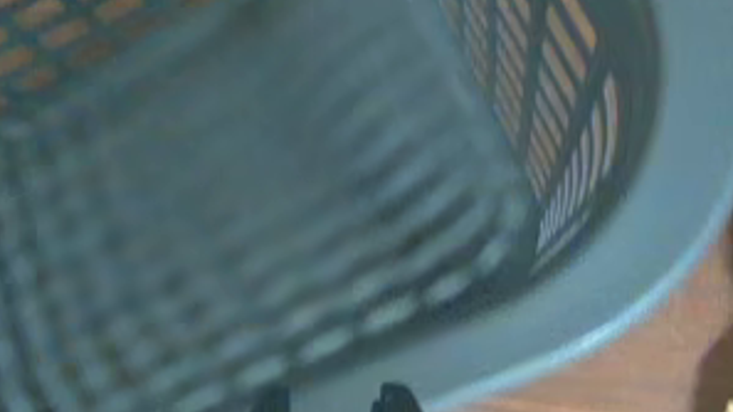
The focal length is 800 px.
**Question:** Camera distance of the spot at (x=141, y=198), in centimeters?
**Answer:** Relative to the camera, the spot at (x=141, y=198) sits at a depth of 46.6cm.

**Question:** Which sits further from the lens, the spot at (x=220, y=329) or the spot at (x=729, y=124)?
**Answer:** For the spot at (x=729, y=124) versus the spot at (x=220, y=329), the deeper object is the spot at (x=220, y=329).

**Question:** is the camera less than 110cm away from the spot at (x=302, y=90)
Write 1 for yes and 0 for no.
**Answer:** 1

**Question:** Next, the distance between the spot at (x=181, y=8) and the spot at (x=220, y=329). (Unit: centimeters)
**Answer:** In the real scene, the spot at (x=181, y=8) and the spot at (x=220, y=329) are separated by 18.9cm, point to point.

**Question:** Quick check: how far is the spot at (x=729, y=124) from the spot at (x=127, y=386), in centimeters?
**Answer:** A straight line from the spot at (x=729, y=124) to the spot at (x=127, y=386) would be 36.8cm long.

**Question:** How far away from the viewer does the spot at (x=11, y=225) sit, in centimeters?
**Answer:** The image puts the spot at (x=11, y=225) at a depth of 47.9cm.

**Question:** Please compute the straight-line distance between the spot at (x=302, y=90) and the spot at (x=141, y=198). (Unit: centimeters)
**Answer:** The Euclidean distance from the spot at (x=302, y=90) to the spot at (x=141, y=198) measures 11.3cm.

